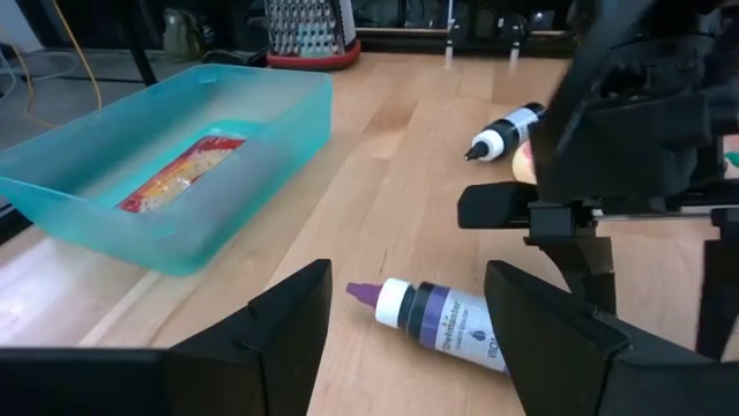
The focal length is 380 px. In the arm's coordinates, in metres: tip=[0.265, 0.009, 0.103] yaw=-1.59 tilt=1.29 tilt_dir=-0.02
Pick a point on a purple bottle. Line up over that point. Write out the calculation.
Purple bottle: pixel (445, 324)
Where the gripper would land: below the picture
Error right in the picture ≈ 0.027 m
Error up in the picture ≈ 0.051 m
Picture right, in the arm's axes = (cos(yaw), sin(yaw)) = (cos(-1.59), sin(-1.59)) = (-0.019, -1.000)
Picture up, in the arm's axes = (-sin(yaw), cos(yaw)) = (1.000, -0.019)
Move = error right × picture right + error up × picture up = 0.027 × (-0.019, -1.000) + 0.051 × (1.000, -0.019) = (0.050, -0.028) m
Target = tip + move = (0.265, 0.009) + (0.050, -0.028) = (0.315, -0.019) m
Length of the move = √(0.050² + (-0.028)²) = 0.057 m
Lined up to begin with (within 0.02 m)? 0.057 ≥ 0.02, so no
